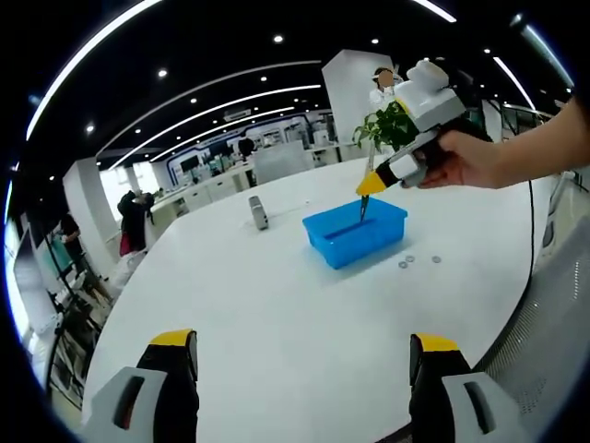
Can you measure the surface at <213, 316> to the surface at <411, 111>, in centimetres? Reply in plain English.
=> Straight-line distance, the surface at <213, 316> to the surface at <411, 111>: 39.4 cm.
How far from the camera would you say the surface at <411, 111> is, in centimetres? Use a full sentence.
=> Measured from the camera, the surface at <411, 111> is 15.5 cm away.
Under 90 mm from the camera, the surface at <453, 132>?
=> no
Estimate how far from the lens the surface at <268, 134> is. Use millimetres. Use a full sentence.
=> Seen from the camera, the surface at <268, 134> lies at a depth of 4744 mm.
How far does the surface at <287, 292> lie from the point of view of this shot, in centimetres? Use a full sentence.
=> The z-distance from the camera to the surface at <287, 292> is 29.3 cm.
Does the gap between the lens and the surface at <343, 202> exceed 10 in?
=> yes
